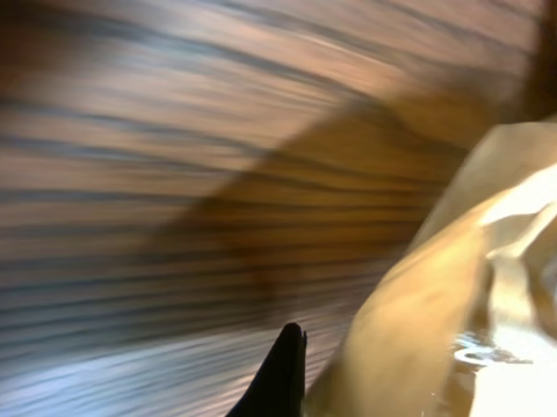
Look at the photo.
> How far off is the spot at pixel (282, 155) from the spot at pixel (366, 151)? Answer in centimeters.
It comes to 2.1 cm.
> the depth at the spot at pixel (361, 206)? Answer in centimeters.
About 9.0 cm from the camera.
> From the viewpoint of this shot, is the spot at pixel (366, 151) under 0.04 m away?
No.
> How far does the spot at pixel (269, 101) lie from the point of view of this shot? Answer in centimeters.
The depth is 6.4 cm.
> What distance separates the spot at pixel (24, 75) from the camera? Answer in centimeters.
Somewhere near 4.8 cm.
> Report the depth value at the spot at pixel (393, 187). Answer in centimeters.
Its depth is about 9.2 cm.
